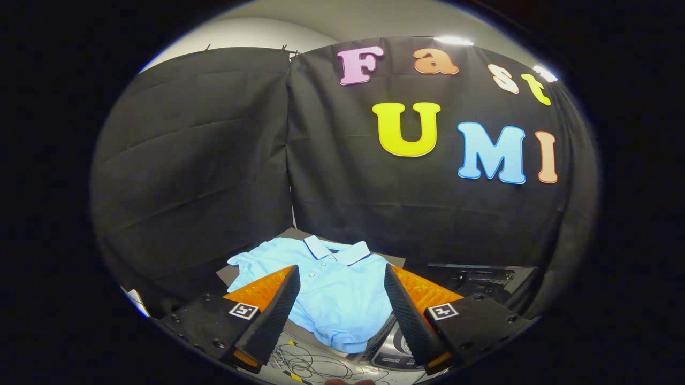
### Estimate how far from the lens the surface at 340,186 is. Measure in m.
~0.894 m

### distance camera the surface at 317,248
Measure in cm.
~36.0 cm

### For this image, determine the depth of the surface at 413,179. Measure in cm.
~77.0 cm

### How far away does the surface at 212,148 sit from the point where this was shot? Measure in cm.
~56.2 cm

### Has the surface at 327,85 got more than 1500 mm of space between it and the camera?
No

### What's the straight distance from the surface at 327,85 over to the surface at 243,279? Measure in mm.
~963 mm

